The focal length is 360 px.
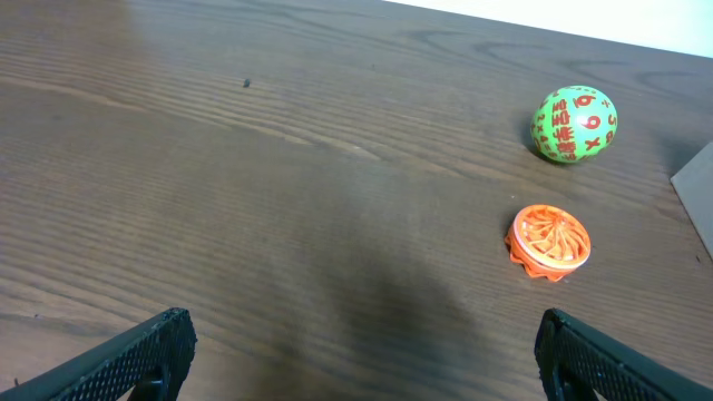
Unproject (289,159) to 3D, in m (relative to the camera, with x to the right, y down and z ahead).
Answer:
(-0.060, -0.035, 0.305)

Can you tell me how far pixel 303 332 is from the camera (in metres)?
0.213

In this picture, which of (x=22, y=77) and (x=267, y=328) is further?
(x=22, y=77)

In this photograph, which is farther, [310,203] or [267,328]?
[310,203]

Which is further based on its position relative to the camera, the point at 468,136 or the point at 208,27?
the point at 208,27

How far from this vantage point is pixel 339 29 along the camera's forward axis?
0.468m

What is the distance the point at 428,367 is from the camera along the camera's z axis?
0.206m

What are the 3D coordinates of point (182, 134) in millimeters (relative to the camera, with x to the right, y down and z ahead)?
(-155, -59, 314)

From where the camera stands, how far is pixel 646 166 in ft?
1.120

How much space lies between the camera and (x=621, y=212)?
0.982 feet

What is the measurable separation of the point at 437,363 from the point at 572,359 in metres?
0.141

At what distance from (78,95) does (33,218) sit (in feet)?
0.492

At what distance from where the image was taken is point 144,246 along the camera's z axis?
0.787 feet

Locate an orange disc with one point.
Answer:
(548, 236)

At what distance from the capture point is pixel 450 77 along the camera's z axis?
415 mm

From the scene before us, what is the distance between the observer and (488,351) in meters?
0.215

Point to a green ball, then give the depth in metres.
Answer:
(574, 125), 0.290 metres

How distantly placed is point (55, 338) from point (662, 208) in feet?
1.467

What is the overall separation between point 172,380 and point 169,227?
0.189m
